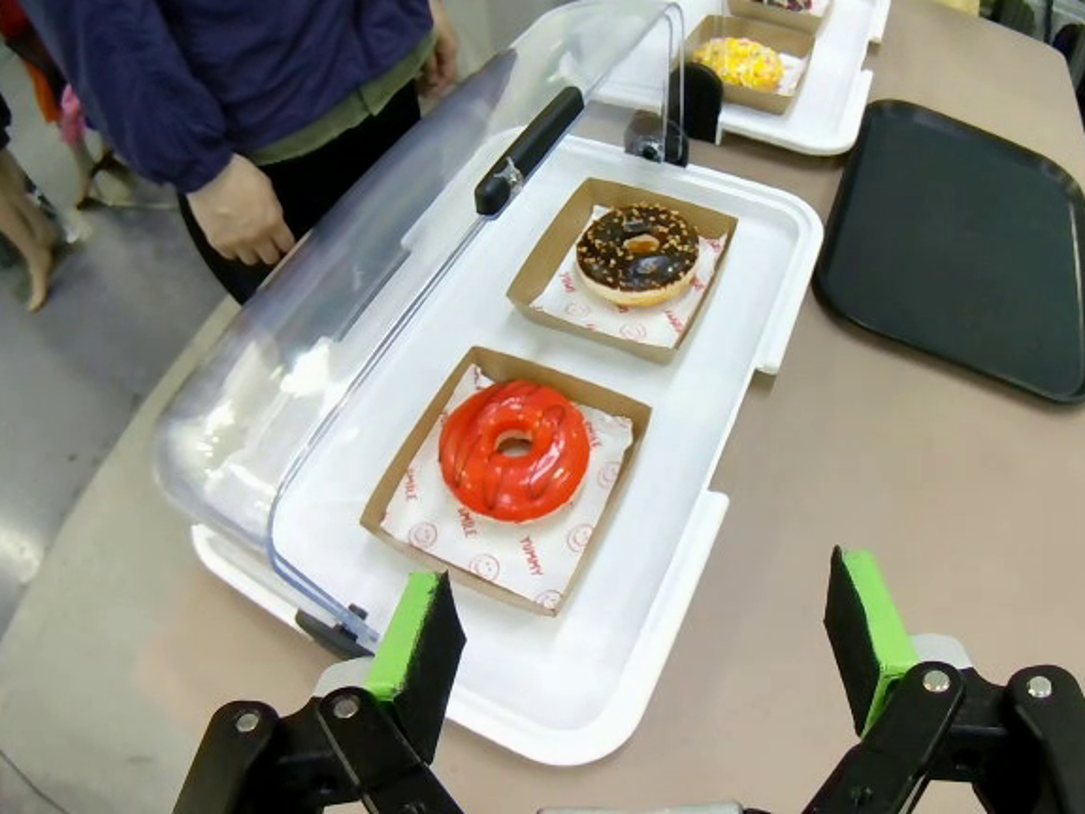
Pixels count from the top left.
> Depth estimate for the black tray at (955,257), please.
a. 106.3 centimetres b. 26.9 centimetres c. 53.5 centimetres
c. 53.5 centimetres
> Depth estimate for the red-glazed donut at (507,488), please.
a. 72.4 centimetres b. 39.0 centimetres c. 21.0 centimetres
b. 39.0 centimetres
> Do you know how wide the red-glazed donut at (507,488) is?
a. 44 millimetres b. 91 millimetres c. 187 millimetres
b. 91 millimetres
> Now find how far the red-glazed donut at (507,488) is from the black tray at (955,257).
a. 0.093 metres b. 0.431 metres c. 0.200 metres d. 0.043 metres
b. 0.431 metres
